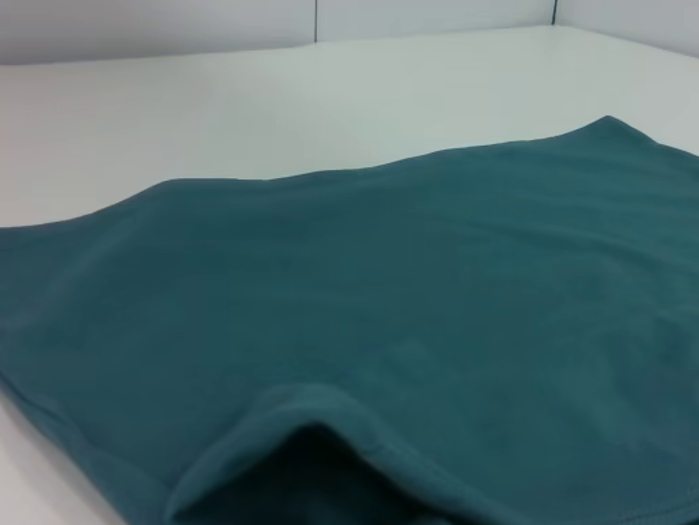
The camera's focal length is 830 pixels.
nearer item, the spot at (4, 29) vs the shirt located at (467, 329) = the shirt located at (467, 329)
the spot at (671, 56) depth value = 100.4cm
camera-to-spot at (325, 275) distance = 43.8cm
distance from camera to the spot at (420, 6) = 104.8cm
